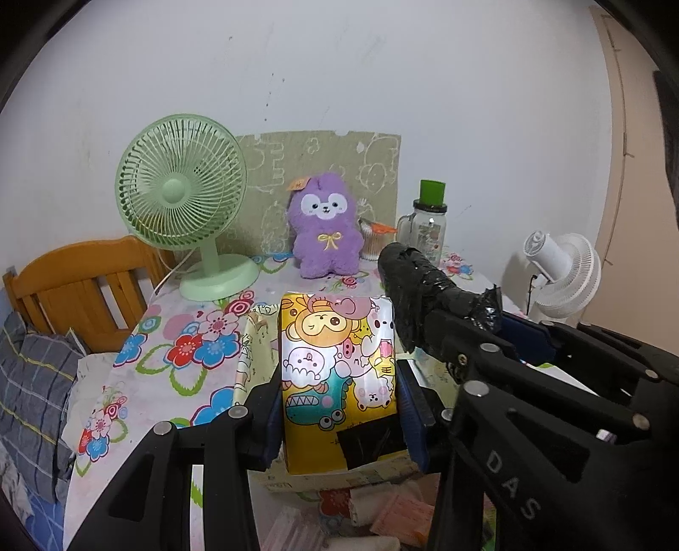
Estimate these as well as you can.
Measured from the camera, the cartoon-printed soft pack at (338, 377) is 9.6 cm away.
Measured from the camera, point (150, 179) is 26.9 cm away.
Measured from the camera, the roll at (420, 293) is 13.7 cm away.
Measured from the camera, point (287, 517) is 15.7 cm away.
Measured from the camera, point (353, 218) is 50.9 cm away.
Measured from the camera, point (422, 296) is 13.5 cm away.
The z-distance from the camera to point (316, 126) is 47.4 cm.
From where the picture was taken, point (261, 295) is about 45.3 cm away.
